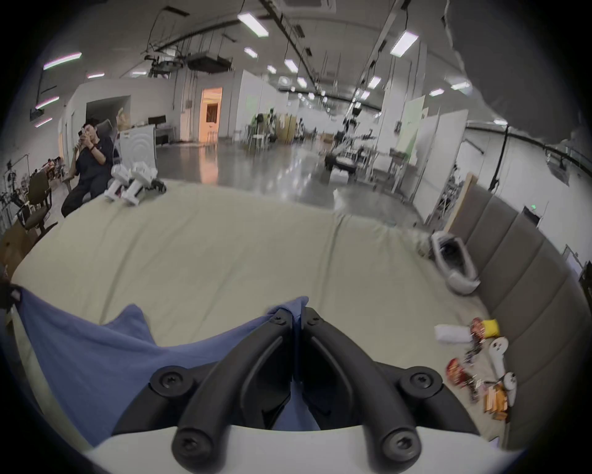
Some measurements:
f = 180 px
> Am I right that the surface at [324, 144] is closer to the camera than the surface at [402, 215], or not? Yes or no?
no
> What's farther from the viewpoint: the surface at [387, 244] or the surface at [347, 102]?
the surface at [347, 102]
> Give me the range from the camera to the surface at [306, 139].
5.88 metres
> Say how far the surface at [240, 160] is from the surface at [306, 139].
3.35 metres
